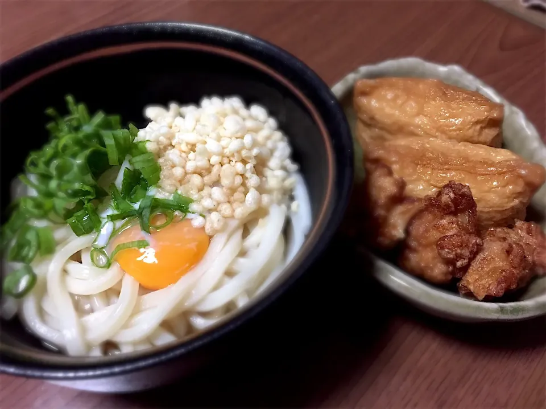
[request] Between the karaage @ [443, 235] and the egg yolk @ [162, 253], what's the distance? In mm, please. Use a full sentence.
[reply] distance from the karaage @ [443, 235] to the egg yolk @ [162, 253] is roughly 121 millimeters
[request] Please report the distance between the lens and the point at [219, 282]. In mm, please. Use a full sentence.
[reply] The point at [219, 282] has a depth from the camera of 303 millimeters.
[request] How far apart, point to point, are the point at [486, 64] and the point at [219, 282]? In mm, please. Use a full sentence.
[reply] The Euclidean distance from the point at [486, 64] to the point at [219, 282] measures 233 millimeters.
[request] Ranking the point at [486, 64] and the point at [191, 52] by distance from the camera, which comes out farther? Use a full sentence.
[reply] Of the point at [486, 64] and the point at [191, 52], the camera is farther from the point at [486, 64].
[request] In this picture, how far from the camera is the karaage @ [443, 235]? In mm, please. Use a full sentence.
[reply] The image puts the karaage @ [443, 235] at a depth of 316 millimeters.
